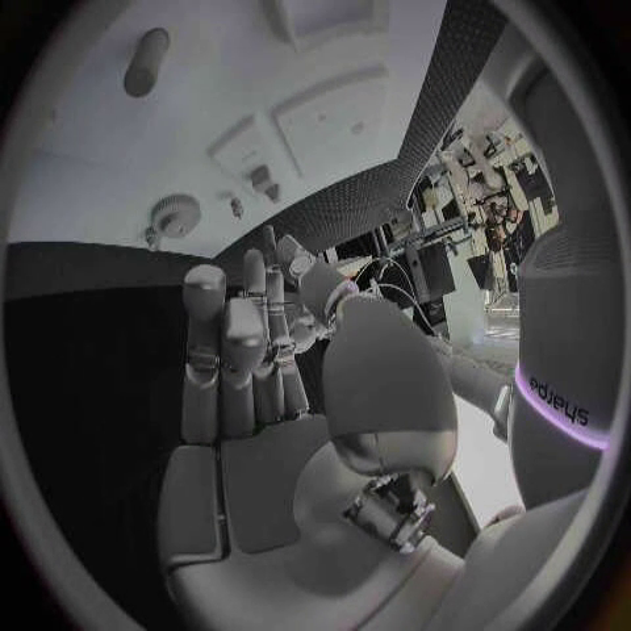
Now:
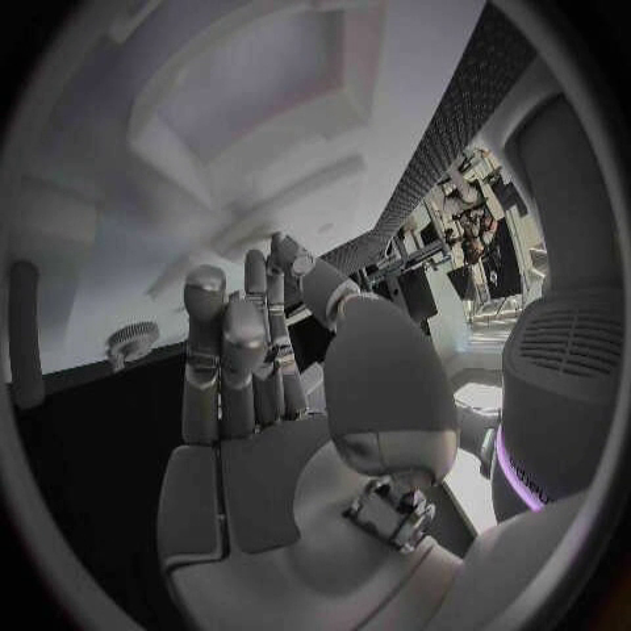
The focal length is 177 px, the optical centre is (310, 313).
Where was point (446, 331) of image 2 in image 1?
[462, 321]
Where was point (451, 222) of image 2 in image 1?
[474, 206]
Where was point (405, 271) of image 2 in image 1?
[425, 245]
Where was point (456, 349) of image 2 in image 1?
[471, 339]
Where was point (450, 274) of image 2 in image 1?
[470, 260]
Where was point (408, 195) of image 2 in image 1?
[426, 127]
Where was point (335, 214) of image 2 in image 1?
[365, 119]
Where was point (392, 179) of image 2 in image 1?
[411, 97]
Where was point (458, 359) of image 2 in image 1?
[471, 350]
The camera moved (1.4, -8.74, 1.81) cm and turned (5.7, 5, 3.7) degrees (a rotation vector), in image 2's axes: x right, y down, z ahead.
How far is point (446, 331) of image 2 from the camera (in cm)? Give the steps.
Same point in image 1: (462, 321)
Lens distortion: too large to triangulate
Depth by eye ≈ 274.1 cm
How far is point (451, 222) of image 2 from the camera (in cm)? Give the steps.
Same point in image 1: (474, 206)
Lens distortion: too large to triangulate
Depth by eye ≈ 197.8 cm
